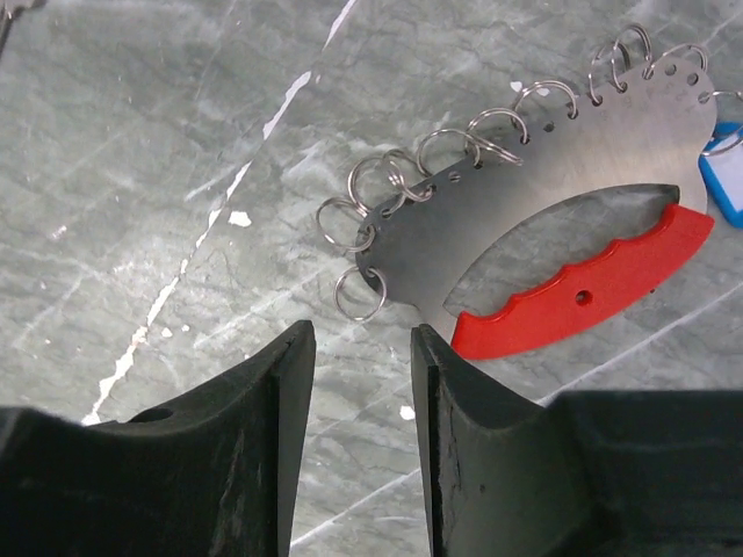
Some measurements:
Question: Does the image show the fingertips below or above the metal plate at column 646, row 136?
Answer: The fingertips appear below the metal plate at column 646, row 136 in the image.

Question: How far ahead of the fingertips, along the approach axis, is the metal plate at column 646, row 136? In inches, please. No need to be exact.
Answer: Roughly 3 inches.

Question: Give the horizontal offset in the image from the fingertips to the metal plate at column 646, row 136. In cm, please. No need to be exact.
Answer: My estimate is 11 centimetres right.

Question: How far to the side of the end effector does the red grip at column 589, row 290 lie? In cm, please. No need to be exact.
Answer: Looks like 9 centimetres right.

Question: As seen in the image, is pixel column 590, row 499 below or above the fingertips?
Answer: In the image, pixel column 590, row 499 is below the fingertips.

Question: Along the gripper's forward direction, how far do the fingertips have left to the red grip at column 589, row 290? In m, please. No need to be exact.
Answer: About 0.03 metres along the axis.

